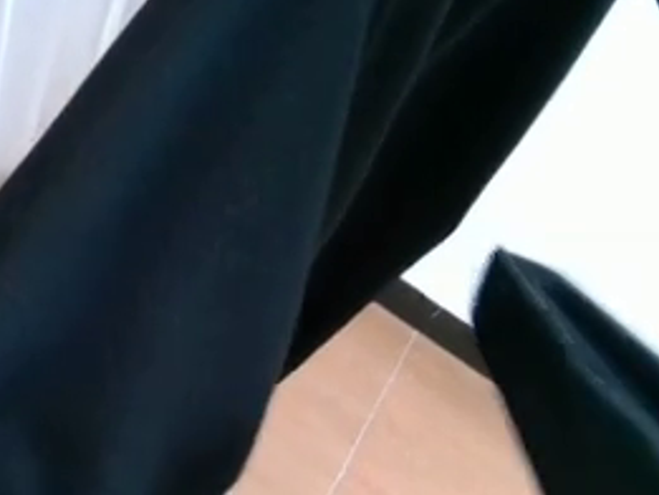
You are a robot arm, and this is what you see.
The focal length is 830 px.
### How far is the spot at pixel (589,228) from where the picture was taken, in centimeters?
Roughly 151.6 cm.

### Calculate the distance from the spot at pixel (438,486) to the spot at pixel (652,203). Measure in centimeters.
Somewhere around 59.7 cm.

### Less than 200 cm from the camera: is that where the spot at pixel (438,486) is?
yes

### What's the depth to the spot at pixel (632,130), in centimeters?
139.8 cm from the camera.

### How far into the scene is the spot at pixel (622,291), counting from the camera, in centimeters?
The depth is 156.2 cm.

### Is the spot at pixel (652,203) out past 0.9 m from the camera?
yes

